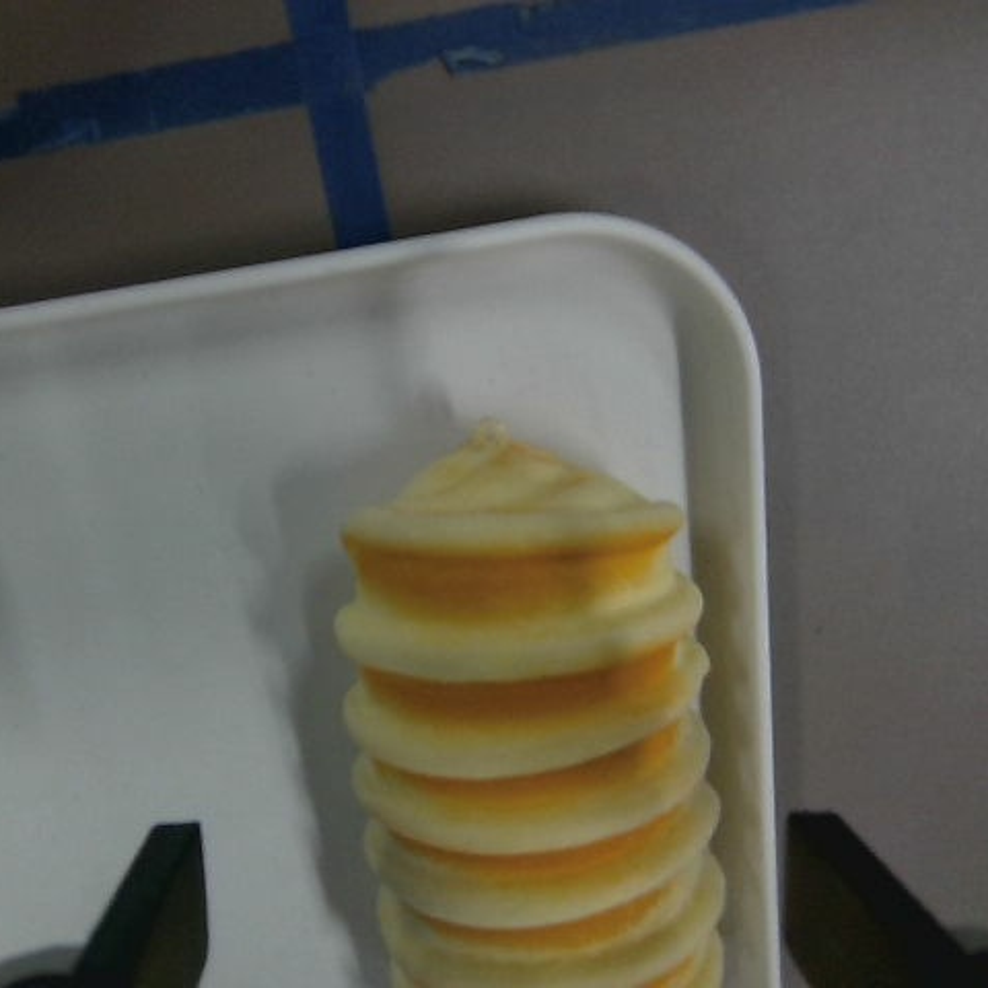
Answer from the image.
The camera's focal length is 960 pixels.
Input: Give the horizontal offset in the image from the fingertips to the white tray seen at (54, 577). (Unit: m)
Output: Left 0.082 m
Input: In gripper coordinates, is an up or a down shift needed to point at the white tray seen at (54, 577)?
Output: Up
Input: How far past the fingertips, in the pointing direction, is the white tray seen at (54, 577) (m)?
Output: Roughly 0.028 m
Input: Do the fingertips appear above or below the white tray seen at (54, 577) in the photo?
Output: Below
